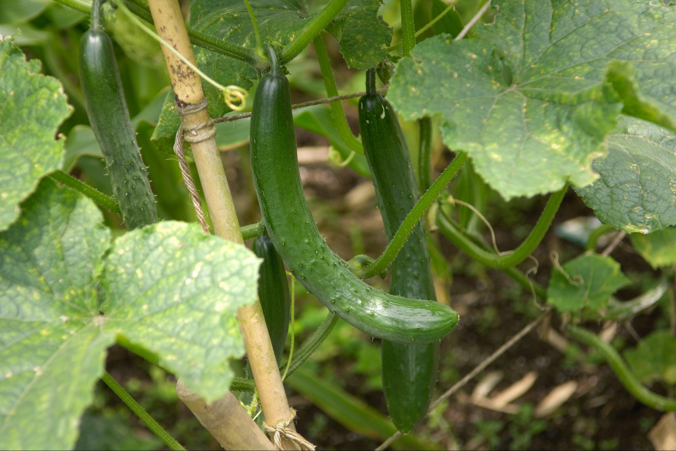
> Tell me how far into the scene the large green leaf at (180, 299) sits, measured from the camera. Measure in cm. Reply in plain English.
The large green leaf at (180, 299) is at a depth of 44.7 cm.
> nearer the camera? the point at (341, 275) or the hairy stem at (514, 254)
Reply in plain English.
Looking at the point at (341, 275) and the hairy stem at (514, 254), the camera sits closer to the point at (341, 275).
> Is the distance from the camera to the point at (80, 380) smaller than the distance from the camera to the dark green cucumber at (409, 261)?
yep
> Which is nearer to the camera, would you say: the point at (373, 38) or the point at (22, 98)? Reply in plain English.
When the point at (373, 38) and the point at (22, 98) are compared by distance to the camera, the closer is the point at (22, 98).
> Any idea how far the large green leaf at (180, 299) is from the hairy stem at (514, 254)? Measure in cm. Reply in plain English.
The Euclidean distance from the large green leaf at (180, 299) to the hairy stem at (514, 254) measures 28.3 cm.
